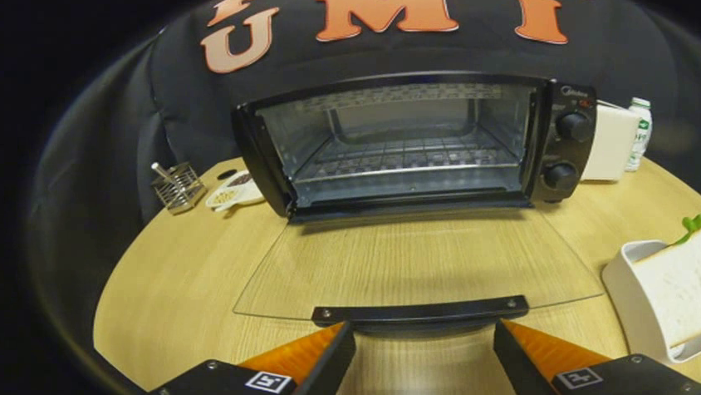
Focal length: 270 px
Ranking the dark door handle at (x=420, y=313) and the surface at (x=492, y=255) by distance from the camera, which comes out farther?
Looks like the surface at (x=492, y=255).
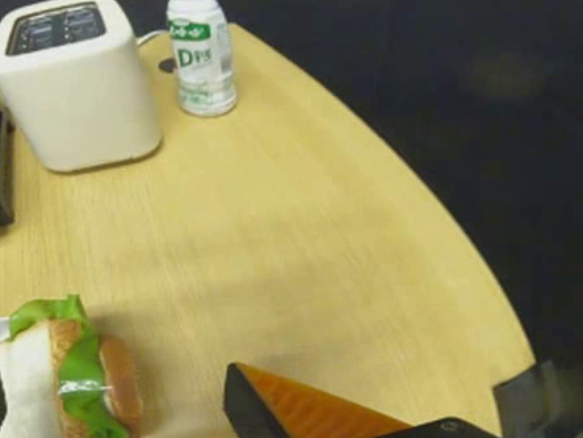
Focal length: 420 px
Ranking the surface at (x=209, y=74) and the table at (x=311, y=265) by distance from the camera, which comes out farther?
Looks like the surface at (x=209, y=74).
